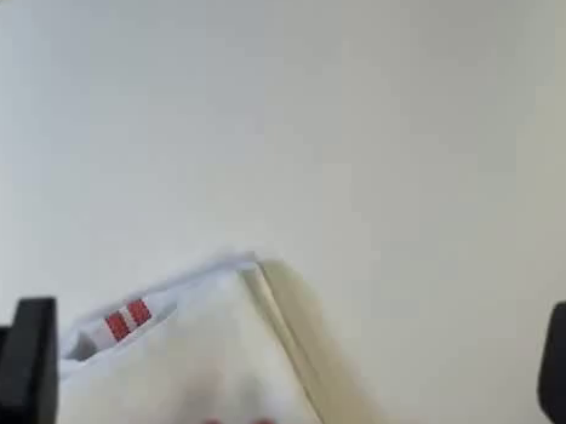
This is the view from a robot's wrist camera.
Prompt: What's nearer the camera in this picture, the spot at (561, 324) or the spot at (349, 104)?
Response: The spot at (561, 324).

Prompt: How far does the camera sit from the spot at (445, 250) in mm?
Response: 525mm.

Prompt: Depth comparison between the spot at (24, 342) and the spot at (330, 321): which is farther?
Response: The spot at (330, 321).

